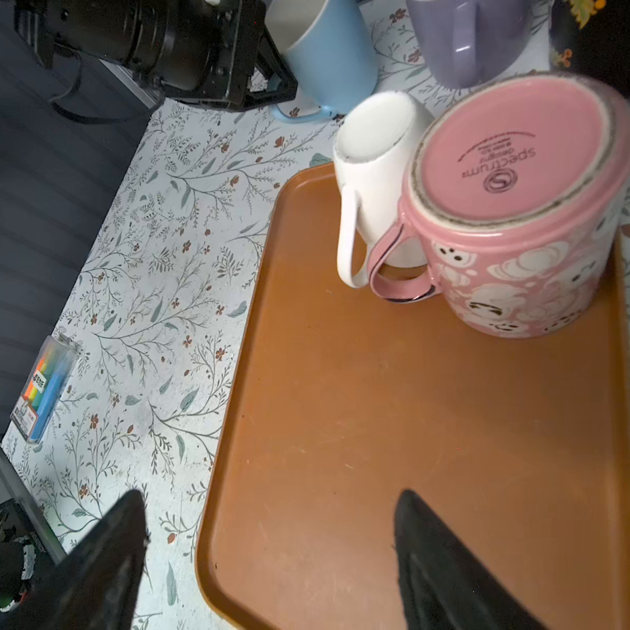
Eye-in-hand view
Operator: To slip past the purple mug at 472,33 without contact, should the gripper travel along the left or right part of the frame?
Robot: Left.
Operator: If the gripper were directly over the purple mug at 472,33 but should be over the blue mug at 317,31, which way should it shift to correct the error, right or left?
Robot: Left.
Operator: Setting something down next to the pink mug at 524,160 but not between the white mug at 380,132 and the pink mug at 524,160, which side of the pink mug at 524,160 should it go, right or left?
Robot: Right.
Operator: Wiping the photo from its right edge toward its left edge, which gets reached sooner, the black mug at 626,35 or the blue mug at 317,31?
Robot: The black mug.
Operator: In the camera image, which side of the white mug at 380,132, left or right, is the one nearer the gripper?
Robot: Left.
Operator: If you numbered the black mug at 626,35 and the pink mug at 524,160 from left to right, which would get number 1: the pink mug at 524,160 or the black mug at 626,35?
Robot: The pink mug.
